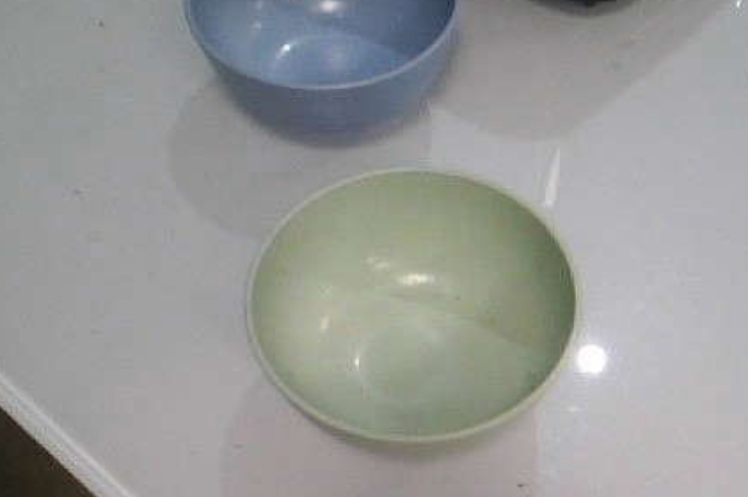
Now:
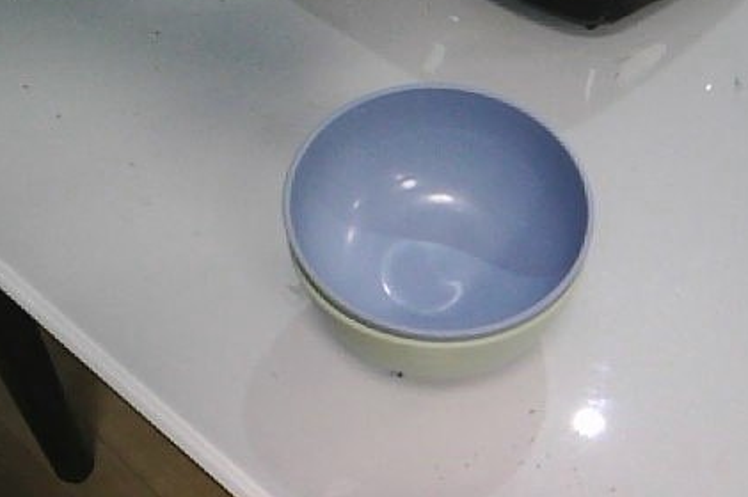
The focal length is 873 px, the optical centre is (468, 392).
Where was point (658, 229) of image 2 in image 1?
[662, 257]
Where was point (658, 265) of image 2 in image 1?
[662, 300]
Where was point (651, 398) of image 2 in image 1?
[653, 464]
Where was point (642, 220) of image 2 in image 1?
[644, 246]
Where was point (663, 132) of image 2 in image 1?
[669, 135]
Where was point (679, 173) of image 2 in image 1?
[686, 185]
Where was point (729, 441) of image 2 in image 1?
out of view
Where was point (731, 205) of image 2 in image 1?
[743, 224]
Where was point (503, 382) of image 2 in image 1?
[490, 448]
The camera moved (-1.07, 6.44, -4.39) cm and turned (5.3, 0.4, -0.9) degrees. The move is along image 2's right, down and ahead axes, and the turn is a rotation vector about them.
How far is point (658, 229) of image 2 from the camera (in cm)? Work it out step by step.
Match in image 1: (662, 257)
Lens distortion: small
Without the rotation = (662, 257) rotated by (-5.3, -0.4, 0.9) degrees = (655, 342)
Parallax in y = 342 − 229 = 113 px
Pixels from centre = 342 − 392 = -50 px
Depth = (focal length × move down − pixels from centre × move ahead) / parallax = (873 × 6.44 − (-50) × (-4.39)) / 113 = (5622.12 − 219.5) / 113 = 5402.62 / 113 = 47.8 cm
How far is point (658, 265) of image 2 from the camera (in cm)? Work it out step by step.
Match in image 1: (662, 300)
Lens distortion: small
Without the rotation = (662, 300) rotated by (-5.3, -0.4, 0.9) degrees = (655, 384)
Parallax in y = 384 − 265 = 119 px
Pixels from centre = 384 − 392 = -8 px
Depth = (focal length × move down − pixels from centre × move ahead) / parallax = (873 × 6.44 − (-8) × (-4.39)) / 119 = (5622.12 − 35.12) / 119 = 5587 / 119 = 46.9 cm
